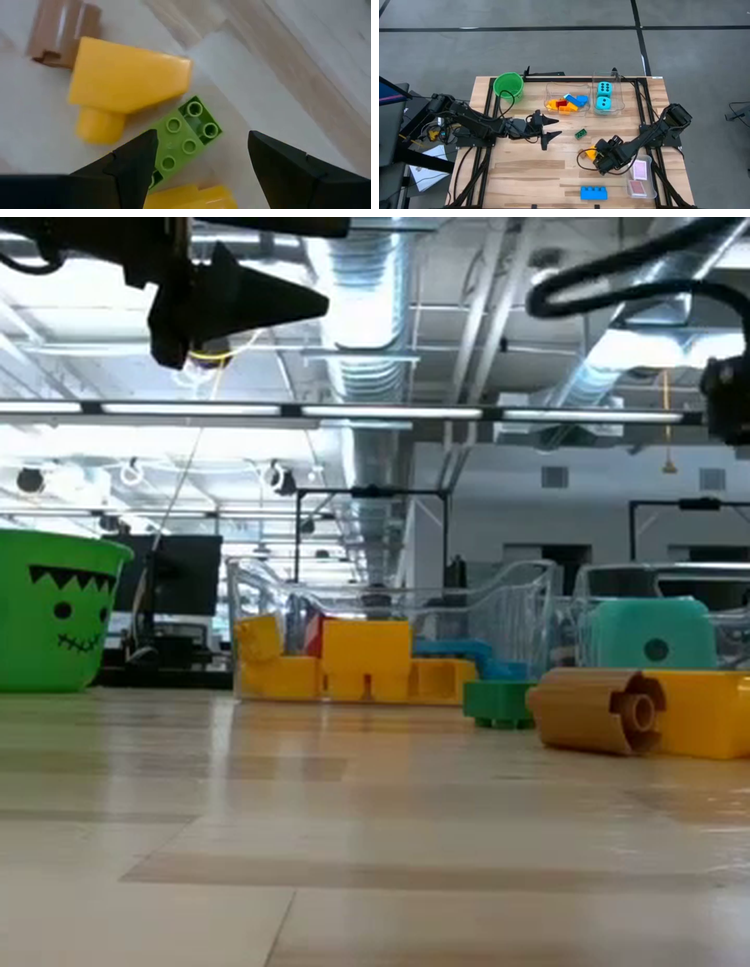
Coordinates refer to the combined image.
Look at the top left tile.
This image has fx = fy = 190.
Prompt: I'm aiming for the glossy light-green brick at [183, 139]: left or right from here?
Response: left

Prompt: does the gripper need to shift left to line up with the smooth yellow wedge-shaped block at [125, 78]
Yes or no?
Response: yes

